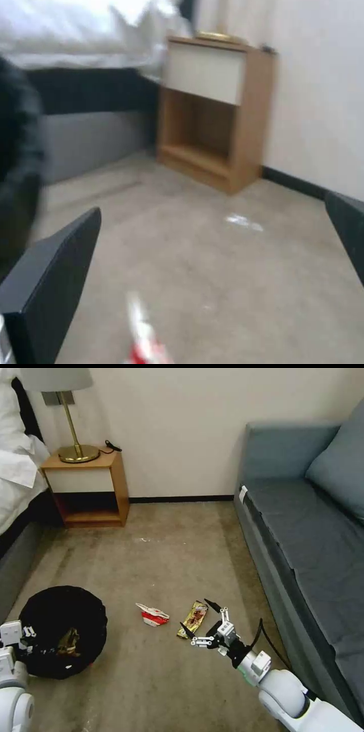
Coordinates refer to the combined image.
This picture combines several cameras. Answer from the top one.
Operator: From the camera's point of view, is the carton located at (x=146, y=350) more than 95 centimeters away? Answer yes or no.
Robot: no
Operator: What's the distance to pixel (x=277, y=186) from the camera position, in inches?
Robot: 50.7 inches, roughly.
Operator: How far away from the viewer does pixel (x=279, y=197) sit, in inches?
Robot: Around 46.8 inches.
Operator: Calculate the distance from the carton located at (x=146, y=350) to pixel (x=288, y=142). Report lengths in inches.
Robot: Around 41.9 inches, point to point.
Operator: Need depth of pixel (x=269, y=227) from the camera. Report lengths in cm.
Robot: 95.4 centimeters.
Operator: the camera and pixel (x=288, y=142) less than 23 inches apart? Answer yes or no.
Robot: no
